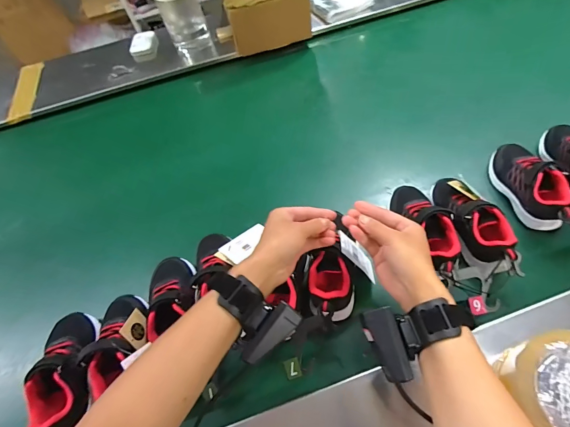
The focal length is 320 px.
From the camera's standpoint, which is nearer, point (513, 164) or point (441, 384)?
point (441, 384)

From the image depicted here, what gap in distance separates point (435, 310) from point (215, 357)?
21.1 cm

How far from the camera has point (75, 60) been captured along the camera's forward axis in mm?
838

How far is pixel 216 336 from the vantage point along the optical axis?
30.8 centimetres

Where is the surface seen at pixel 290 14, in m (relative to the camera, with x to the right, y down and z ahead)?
(0.016, -0.466, 0.739)

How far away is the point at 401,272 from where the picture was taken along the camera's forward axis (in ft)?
1.100

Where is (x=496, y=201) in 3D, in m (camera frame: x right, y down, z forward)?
(0.355, -0.021, 0.521)

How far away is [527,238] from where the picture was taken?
0.475 m

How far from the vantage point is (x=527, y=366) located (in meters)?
0.273

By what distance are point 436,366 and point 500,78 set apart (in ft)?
2.465

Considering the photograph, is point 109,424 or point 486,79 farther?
point 486,79

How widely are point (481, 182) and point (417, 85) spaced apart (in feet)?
1.177

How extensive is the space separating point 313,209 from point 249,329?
163mm

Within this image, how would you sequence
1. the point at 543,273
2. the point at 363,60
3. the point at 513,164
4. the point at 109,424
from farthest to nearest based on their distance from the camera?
the point at 363,60 → the point at 513,164 → the point at 543,273 → the point at 109,424

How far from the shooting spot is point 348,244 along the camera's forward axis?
0.454 m

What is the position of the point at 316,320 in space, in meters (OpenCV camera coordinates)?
(0.042, 0.135, 0.412)

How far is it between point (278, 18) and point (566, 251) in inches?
28.38

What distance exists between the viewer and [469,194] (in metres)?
0.454

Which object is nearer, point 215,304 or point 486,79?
point 215,304

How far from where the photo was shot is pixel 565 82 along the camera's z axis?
0.664 m

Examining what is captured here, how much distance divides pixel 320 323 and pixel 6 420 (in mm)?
462

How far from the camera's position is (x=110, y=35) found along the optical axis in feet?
6.552

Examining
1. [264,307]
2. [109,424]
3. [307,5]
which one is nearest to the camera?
[109,424]
